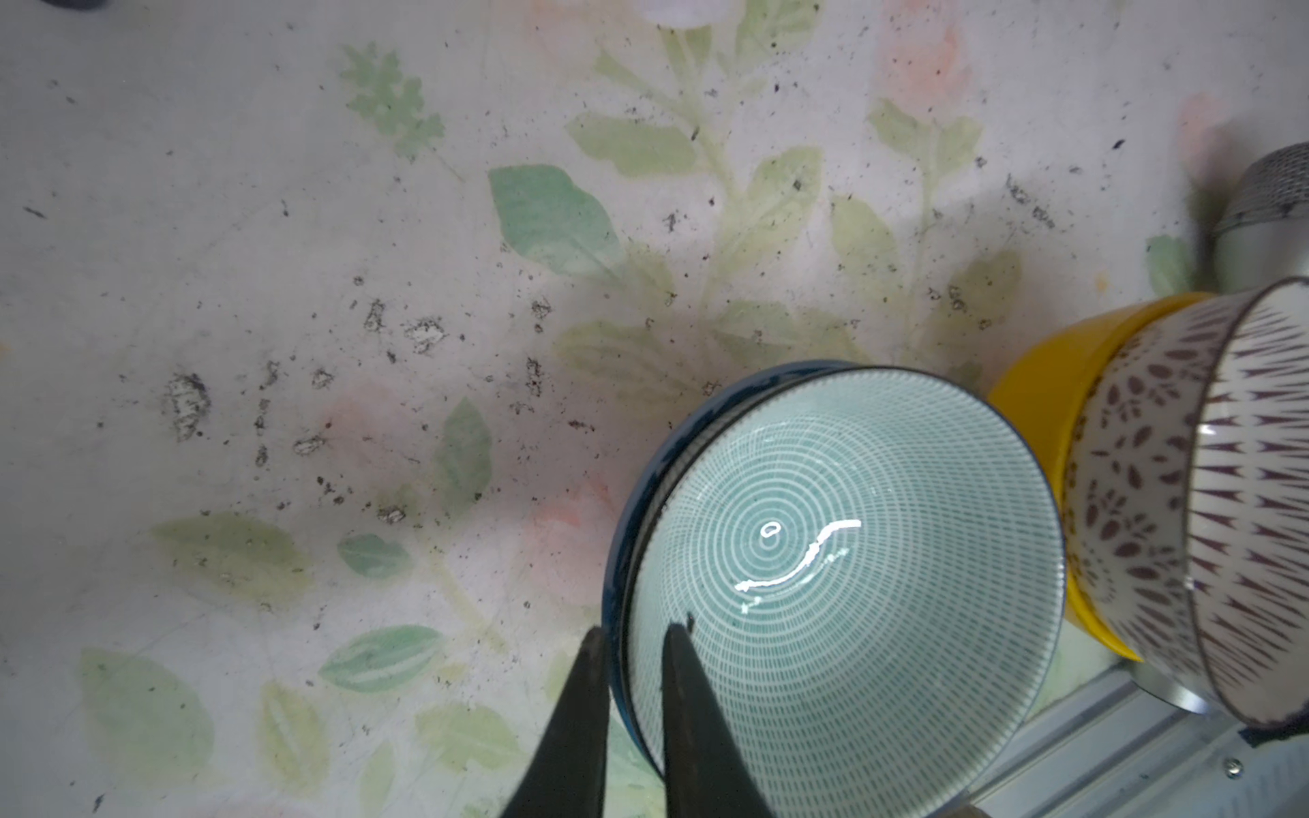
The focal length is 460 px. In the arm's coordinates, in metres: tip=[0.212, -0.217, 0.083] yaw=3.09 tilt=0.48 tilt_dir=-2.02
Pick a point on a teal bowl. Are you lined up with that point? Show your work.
Teal bowl: at (843, 588)
Spot straight below the gripper: (593, 540)
Offset right in the image ≈ 0.078 m
Offset up in the image ≈ -0.010 m
Image right, in the arm's axes = (cos(yaw), sin(yaw)) = (cos(3.09), sin(3.09)) = (-0.999, 0.052)
Image up, in the arm's axes = (-sin(yaw), cos(yaw)) = (-0.052, -0.999)
Move = offset right × image right + offset up × image up = 0.078 × (-0.999, 0.052) + (-0.010) × (-0.052, -0.999) = (-0.077, 0.014) m
Goal = tip + move = (0.212, -0.217) + (-0.077, 0.014) = (0.135, -0.203) m
Distance to move = √((-0.077)² + 0.014²) = 0.078 m
Lined up (within 0.02 m)? 0.078 ≥ 0.02, so no
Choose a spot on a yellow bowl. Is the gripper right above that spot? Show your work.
Yellow bowl: at (1041, 397)
Spot straight below the gripper: (593, 540)
Offset right in the image ≈ 0.139 m
Offset up in the image ≈ 0.047 m
Image right, in the arm's axes = (cos(yaw), sin(yaw)) = (cos(3.09), sin(3.09)) = (-0.999, 0.052)
Image up, in the arm's axes = (-sin(yaw), cos(yaw)) = (-0.052, -0.999)
Move = offset right × image right + offset up × image up = 0.139 × (-0.999, 0.052) + 0.047 × (-0.052, -0.999) = (-0.141, -0.040) m
Goal = tip + move = (0.212, -0.217) + (-0.141, -0.040) = (0.071, -0.257) m
Distance to move = √((-0.141)² + (-0.040)²) = 0.147 m
Lined up (within 0.02 m)? 0.147 ≥ 0.02, so no
